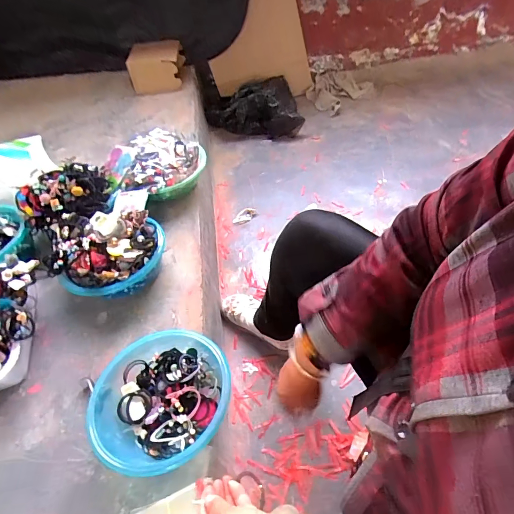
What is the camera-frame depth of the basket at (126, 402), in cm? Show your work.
Edges: (158, 331), (158, 475)
Real size parallel to the image plane: about 24.7 cm
Size in pixels = 475 - 331 = 144 px
Focal length: about 340 px
Depth = focal length * real size / size in pixels = 340 * 24.7 / 144 = 58.3 cm
